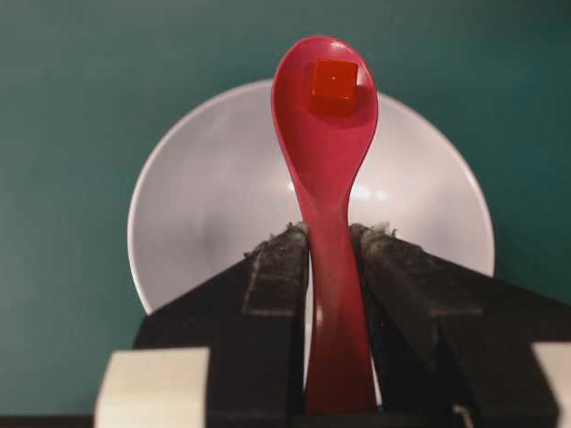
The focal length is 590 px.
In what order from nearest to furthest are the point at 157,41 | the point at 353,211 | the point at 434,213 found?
the point at 434,213, the point at 353,211, the point at 157,41

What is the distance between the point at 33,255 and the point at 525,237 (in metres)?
0.269

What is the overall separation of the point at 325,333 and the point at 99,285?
0.190 metres

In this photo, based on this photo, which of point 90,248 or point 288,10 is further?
point 288,10

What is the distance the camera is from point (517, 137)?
370mm

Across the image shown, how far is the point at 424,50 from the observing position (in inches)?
15.74

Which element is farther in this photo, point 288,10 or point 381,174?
point 288,10

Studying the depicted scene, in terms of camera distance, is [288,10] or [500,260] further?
[288,10]

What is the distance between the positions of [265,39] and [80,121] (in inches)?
5.18

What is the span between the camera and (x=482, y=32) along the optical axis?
1.356 ft

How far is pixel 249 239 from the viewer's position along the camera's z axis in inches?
11.82

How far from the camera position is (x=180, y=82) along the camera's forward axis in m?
0.369

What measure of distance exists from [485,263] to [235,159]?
0.128m

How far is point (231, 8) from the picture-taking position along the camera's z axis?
40.4 centimetres

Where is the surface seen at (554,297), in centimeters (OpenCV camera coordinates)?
(14.5, 4.5, 31.8)

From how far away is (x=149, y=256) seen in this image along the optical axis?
24.6 cm

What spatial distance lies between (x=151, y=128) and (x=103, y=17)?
0.319 feet

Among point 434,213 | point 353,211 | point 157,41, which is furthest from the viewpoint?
point 157,41

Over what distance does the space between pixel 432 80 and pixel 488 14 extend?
81mm

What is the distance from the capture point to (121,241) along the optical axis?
0.314 meters

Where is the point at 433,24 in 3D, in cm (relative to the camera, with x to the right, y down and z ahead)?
(10.3, -13.1, 41.3)

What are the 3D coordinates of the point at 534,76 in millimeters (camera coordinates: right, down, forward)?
(166, -92, 397)

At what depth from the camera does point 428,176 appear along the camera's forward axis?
285mm
